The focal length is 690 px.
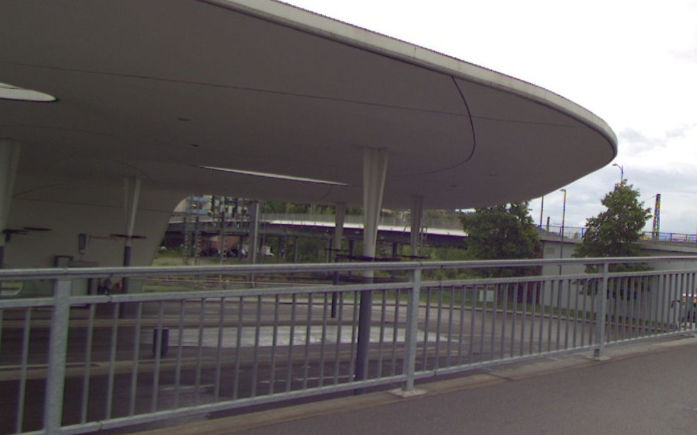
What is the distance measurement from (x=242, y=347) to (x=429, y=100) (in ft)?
56.2

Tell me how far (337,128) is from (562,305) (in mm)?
9677

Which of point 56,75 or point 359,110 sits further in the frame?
point 359,110

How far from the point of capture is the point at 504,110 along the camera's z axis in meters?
14.3

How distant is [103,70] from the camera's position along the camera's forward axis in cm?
1199

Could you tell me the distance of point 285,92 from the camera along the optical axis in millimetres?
12900

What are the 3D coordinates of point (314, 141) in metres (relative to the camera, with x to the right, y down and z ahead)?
(-0.81, -1.85, 17.77)

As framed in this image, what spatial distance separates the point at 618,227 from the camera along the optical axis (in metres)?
52.2

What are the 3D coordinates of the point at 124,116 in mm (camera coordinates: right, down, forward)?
(-5401, -2364, 17775)

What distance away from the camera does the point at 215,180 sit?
35.9m

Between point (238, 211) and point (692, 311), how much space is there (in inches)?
2380

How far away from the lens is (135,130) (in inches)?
783

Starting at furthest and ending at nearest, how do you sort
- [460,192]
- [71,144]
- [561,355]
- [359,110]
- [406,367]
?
[561,355] → [460,192] → [406,367] → [71,144] → [359,110]

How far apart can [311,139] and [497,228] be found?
43180mm

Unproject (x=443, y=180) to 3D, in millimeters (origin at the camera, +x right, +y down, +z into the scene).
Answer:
(3456, -1287, 24664)

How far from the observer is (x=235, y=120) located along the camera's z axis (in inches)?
616

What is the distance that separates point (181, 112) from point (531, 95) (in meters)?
7.30

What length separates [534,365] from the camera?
28285mm

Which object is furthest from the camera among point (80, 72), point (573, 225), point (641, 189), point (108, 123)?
point (573, 225)

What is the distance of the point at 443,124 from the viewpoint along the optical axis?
1487 cm

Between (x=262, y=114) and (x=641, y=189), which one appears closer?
(x=262, y=114)

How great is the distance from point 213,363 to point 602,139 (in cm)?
1462

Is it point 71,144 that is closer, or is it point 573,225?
point 71,144
